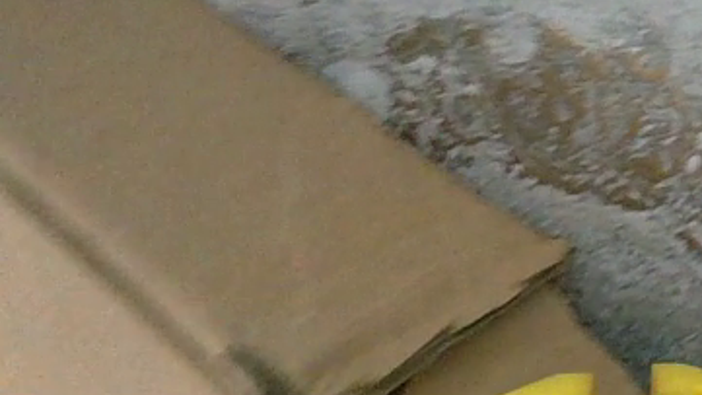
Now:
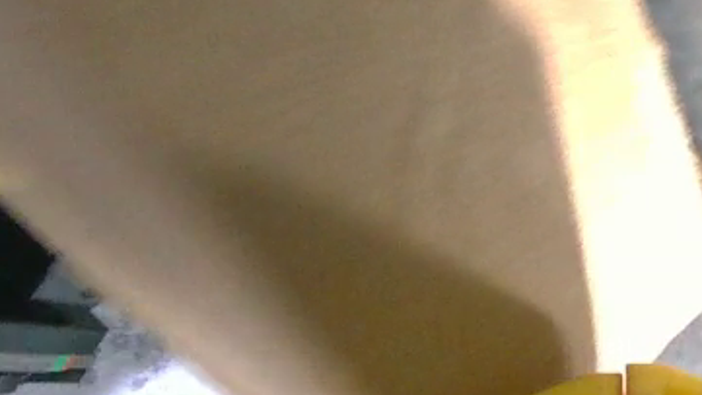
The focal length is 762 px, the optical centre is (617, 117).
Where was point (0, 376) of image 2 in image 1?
out of view
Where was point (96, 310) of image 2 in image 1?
out of view
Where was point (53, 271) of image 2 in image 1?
out of view
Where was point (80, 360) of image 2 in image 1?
out of view
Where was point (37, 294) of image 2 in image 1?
out of view
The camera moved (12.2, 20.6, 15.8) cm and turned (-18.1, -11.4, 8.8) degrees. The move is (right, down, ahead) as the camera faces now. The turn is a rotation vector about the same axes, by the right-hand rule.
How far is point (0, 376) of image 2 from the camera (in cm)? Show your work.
In image 1: out of view, so can't triangulate
Estimated depth ≈ 20.0 cm
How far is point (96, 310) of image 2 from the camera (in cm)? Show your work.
In image 1: out of view, so can't triangulate
Estimated depth ≈ 22.0 cm
